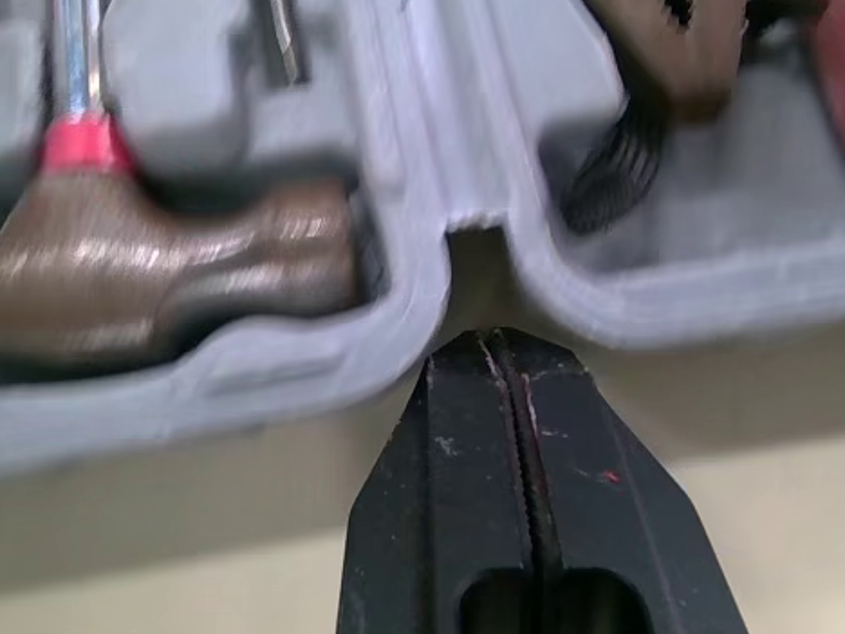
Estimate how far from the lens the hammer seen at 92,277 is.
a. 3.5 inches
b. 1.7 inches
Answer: a
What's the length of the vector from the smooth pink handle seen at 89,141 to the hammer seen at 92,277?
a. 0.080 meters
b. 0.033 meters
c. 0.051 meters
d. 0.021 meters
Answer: d
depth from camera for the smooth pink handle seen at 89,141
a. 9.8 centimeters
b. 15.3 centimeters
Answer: a
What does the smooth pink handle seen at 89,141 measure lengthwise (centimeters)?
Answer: 1.1 centimeters
